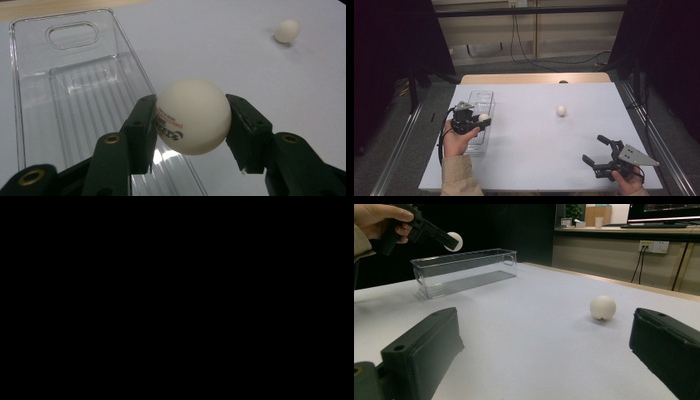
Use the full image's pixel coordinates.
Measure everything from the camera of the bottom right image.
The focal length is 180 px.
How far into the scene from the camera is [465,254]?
506 millimetres

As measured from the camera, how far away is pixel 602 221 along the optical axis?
1.954 meters

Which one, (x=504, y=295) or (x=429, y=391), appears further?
(x=504, y=295)

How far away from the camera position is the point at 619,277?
1.512 m

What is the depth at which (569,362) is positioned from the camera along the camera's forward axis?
0.690ft

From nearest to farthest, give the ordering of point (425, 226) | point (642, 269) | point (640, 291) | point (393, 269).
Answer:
point (425, 226)
point (640, 291)
point (393, 269)
point (642, 269)

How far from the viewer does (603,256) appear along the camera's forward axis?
1554 millimetres

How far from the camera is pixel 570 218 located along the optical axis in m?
2.093

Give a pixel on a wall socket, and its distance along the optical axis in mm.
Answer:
(655,245), 1248 mm

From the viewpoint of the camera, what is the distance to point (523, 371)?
0.655 ft

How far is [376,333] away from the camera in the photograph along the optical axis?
281mm

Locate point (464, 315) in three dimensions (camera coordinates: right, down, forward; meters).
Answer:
(-0.112, 0.025, 0.324)

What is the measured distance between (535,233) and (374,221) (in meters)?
1.018

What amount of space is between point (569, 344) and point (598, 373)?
0.179 ft

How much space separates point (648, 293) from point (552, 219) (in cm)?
112.3

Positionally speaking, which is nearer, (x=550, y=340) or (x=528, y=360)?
(x=528, y=360)

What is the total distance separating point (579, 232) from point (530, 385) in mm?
1706

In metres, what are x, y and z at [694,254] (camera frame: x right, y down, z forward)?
(1.073, -0.306, 1.146)
